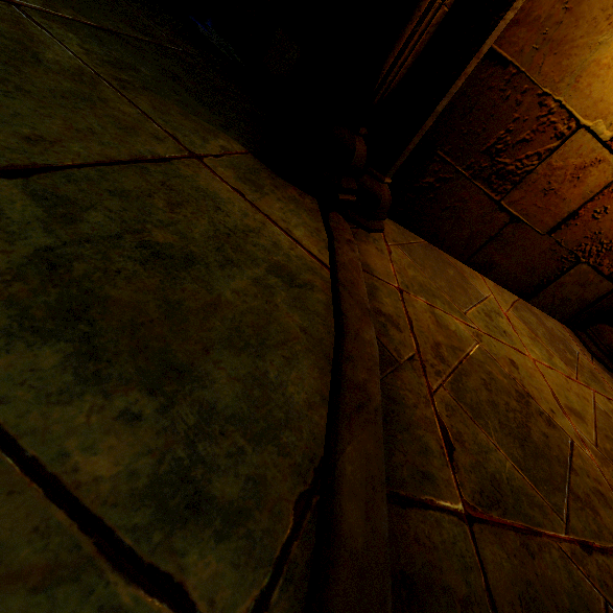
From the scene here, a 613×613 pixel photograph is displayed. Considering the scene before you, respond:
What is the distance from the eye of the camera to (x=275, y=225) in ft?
4.76

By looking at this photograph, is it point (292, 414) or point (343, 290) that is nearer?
point (292, 414)

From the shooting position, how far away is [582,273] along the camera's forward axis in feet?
9.39

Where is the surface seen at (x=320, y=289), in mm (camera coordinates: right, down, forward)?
(53, -66, 1301)

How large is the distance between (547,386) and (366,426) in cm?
173

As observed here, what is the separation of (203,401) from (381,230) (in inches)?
71.9

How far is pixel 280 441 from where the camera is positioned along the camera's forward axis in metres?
0.79

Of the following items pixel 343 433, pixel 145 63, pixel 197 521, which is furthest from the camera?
pixel 145 63

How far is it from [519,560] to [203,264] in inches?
52.3

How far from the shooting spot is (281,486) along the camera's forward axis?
72cm

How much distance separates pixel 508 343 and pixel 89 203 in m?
2.34

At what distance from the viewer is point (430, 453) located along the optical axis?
3.67 feet

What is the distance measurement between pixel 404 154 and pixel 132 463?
2043 mm

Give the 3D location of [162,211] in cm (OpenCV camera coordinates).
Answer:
(-48, -32, 112)

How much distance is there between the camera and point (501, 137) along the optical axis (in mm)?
2164

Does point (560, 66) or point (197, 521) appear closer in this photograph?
point (197, 521)

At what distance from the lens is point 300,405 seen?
0.89m

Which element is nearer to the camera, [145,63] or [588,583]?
[588,583]

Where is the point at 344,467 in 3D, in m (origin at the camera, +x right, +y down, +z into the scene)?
(0.09, 0.38, 0.79)

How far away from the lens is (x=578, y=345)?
3.05m

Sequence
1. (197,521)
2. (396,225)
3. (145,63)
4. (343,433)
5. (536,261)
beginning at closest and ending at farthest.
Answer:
(197,521)
(343,433)
(145,63)
(396,225)
(536,261)

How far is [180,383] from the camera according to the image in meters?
0.76

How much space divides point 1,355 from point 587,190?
327 cm
